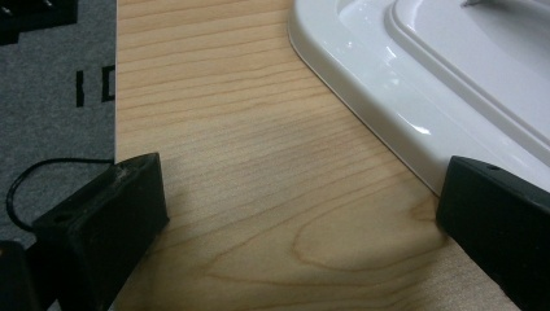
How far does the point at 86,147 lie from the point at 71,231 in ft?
2.782

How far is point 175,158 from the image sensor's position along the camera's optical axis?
107 millimetres

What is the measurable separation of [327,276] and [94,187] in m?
0.071

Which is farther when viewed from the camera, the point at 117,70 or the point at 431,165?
the point at 117,70

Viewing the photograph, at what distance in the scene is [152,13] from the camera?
14.0 centimetres

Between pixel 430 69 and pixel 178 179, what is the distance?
113mm

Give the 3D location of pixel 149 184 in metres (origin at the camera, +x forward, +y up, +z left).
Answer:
(0.075, -0.008, 0.034)

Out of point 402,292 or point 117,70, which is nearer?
point 402,292

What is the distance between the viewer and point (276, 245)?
94 mm

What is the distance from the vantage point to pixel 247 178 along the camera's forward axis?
10.4 cm

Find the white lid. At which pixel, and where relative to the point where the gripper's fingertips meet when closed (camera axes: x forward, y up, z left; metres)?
[454,78], offset (0.002, 0.040, -0.065)

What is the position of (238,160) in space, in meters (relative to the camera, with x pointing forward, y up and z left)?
(0.107, -0.002, 0.014)

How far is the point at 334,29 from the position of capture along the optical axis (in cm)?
11.6

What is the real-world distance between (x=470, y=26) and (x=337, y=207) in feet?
0.354

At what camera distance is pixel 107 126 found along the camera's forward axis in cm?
77.9

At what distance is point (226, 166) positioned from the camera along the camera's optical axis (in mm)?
106

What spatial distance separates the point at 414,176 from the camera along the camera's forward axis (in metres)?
0.104

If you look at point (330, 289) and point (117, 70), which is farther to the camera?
point (117, 70)
